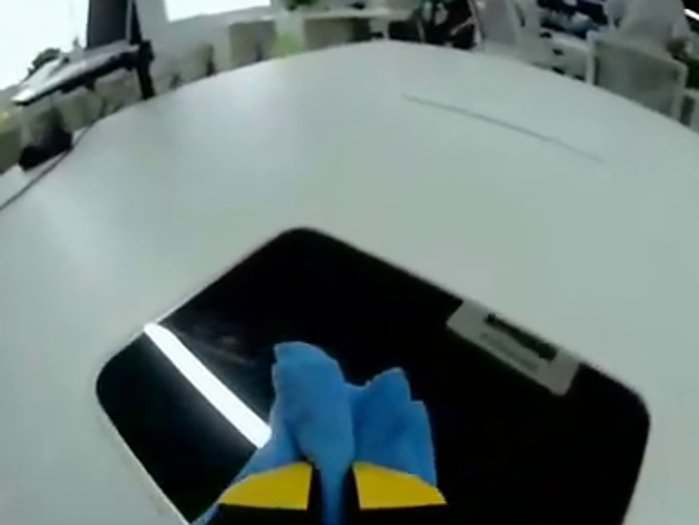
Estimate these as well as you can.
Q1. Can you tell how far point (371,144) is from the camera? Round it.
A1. 35 cm

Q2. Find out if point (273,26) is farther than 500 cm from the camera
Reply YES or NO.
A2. NO

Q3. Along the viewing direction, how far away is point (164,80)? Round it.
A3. 396 cm

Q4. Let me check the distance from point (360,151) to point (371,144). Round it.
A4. 2 cm

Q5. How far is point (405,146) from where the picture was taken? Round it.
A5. 35 cm

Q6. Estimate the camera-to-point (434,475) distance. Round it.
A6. 11 cm

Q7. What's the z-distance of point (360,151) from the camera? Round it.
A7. 34 cm

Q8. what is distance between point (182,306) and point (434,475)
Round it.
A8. 15 cm

